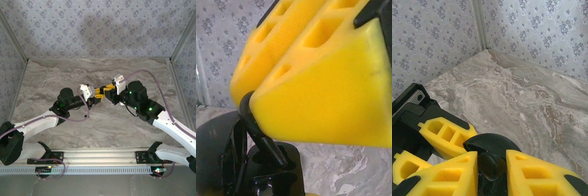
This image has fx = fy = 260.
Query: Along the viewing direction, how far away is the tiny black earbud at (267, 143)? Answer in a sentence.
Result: The z-distance from the camera to the tiny black earbud at (267, 143) is 3.5 inches.
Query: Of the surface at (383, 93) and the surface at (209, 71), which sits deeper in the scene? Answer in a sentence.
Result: Between the surface at (383, 93) and the surface at (209, 71), the greater distance from the camera belongs to the surface at (209, 71).
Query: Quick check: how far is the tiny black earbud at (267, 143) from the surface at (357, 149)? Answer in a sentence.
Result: The straight-line distance between the tiny black earbud at (267, 143) and the surface at (357, 149) is 19.4 inches.
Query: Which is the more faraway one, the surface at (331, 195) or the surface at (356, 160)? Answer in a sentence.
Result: Between the surface at (331, 195) and the surface at (356, 160), the one lying at greater depth is the surface at (356, 160).
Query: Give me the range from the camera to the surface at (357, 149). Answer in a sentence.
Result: The picture puts the surface at (357, 149) at a depth of 21.7 inches.
